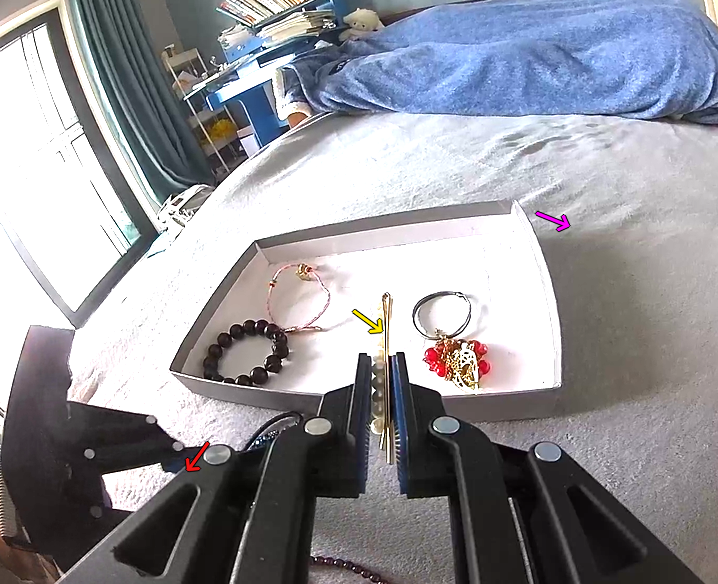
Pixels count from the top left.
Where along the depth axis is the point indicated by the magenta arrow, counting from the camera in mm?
269
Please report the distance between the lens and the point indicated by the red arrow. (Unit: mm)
61
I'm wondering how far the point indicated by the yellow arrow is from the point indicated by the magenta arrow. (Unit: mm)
252
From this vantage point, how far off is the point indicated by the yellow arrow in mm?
134
